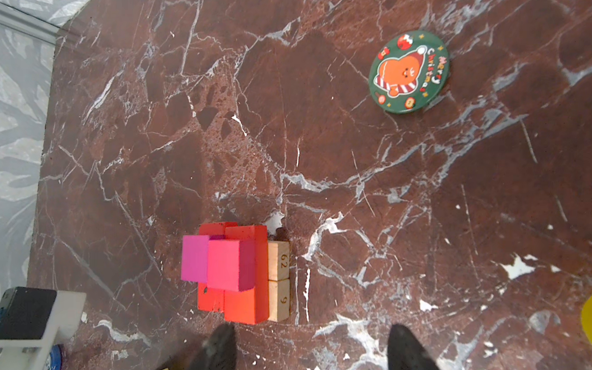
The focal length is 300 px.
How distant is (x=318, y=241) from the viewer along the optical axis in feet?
0.709

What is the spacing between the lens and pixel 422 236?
176mm

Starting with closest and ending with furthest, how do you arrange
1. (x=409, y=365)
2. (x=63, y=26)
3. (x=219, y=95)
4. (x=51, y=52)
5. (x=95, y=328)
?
1. (x=409, y=365)
2. (x=219, y=95)
3. (x=95, y=328)
4. (x=63, y=26)
5. (x=51, y=52)

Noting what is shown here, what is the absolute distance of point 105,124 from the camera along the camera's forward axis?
0.431 meters

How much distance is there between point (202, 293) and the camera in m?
0.237

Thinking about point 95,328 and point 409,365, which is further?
point 95,328

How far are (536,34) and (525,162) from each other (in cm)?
6.4

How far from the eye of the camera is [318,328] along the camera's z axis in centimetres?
21.0

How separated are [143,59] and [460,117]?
1.249ft

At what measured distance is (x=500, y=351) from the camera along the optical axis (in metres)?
0.151

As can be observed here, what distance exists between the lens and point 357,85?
0.682ft

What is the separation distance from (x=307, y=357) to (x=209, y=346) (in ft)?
0.485

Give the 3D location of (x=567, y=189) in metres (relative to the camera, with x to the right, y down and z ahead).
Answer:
(0.129, 0.002, 0.139)

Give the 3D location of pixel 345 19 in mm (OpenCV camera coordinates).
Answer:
(37, -115, 218)

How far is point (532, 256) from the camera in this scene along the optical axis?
0.477 feet

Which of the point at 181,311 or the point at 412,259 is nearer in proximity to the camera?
the point at 412,259

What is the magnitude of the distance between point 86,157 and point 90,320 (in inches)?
8.30
